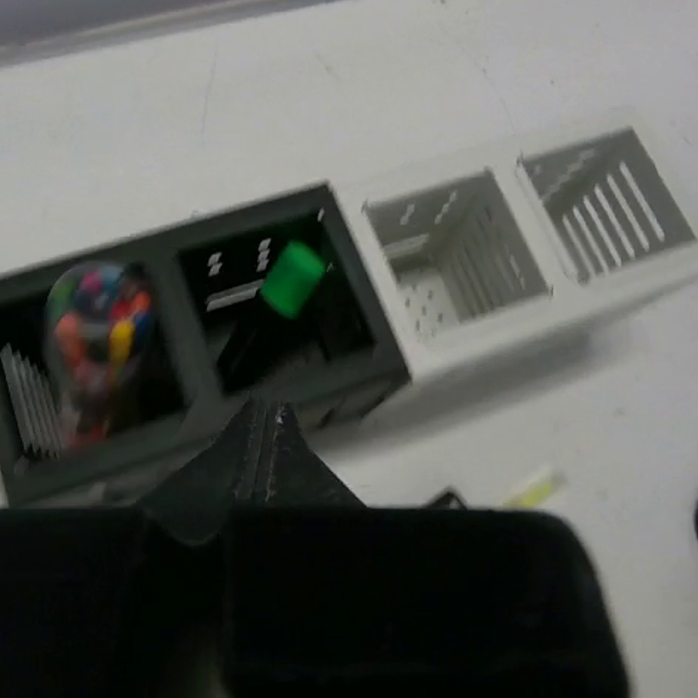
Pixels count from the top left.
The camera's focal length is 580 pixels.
How far apart sideways are the gripper tips and the green cap near 296,272, and in what direction? Answer in m. Number only. Use signs: + is right. -> +0.007
Ignoring left-right and up-down, how far ahead of the fingers along the gripper's axis is the green cap near 296,272? Answer in m. Number only. -> 0.141
